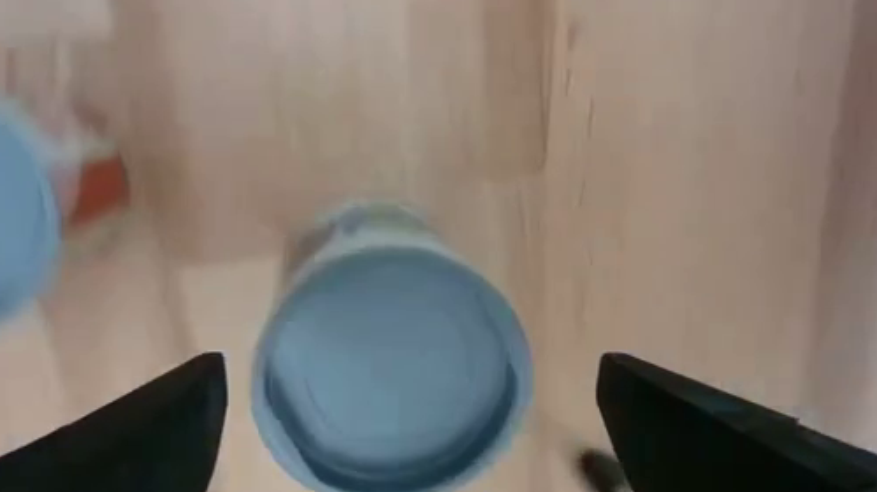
**Depth of the blue-grey-topped can at (392, 394) from the viewer?**
Around 5.4 in.

**the blue-grey-topped can at (392, 394), width**
I'd estimate 2.5 in.

